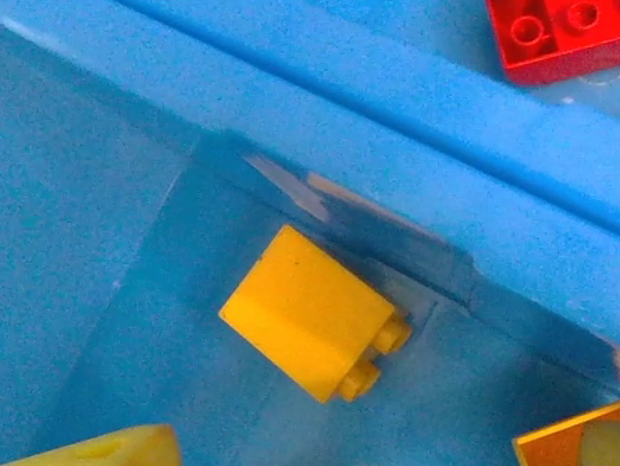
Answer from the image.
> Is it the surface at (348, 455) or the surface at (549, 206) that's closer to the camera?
the surface at (549, 206)
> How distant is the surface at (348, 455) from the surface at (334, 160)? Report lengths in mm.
around 125 mm
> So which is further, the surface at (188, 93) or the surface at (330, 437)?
the surface at (330, 437)
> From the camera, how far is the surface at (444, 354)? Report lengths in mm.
around 162 mm
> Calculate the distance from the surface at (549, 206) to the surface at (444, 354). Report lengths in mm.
around 111 mm
